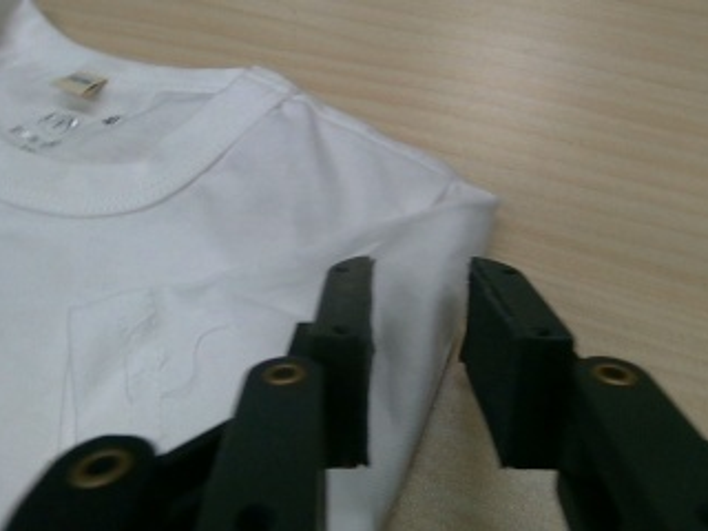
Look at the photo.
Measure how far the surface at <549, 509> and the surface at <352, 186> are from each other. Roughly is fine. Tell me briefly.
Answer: The distance is about 90 mm.
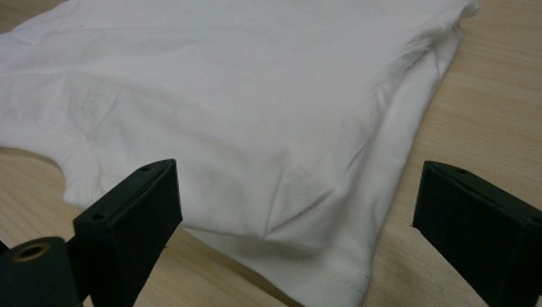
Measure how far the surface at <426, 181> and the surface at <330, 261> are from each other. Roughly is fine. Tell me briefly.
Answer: The distance is about 52 mm.
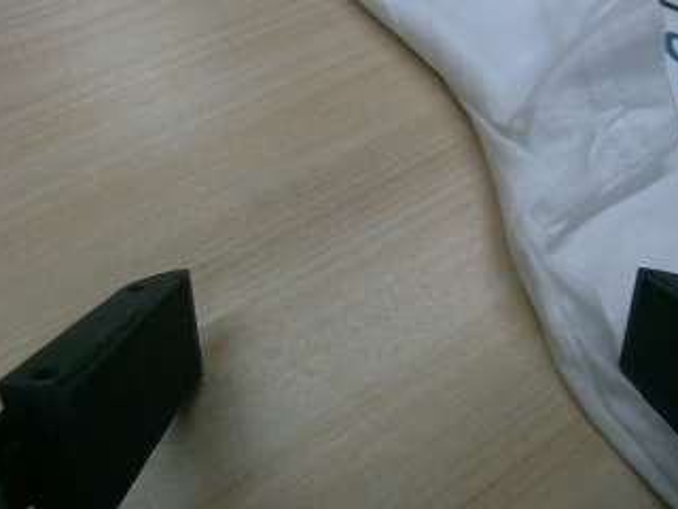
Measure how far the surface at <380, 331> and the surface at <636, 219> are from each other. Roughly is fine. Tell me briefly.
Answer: The distance is about 65 mm.
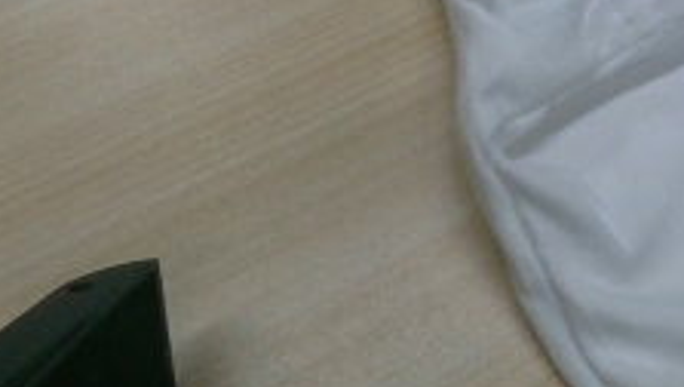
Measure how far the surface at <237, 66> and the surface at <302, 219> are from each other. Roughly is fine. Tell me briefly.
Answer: The distance is about 36 mm.
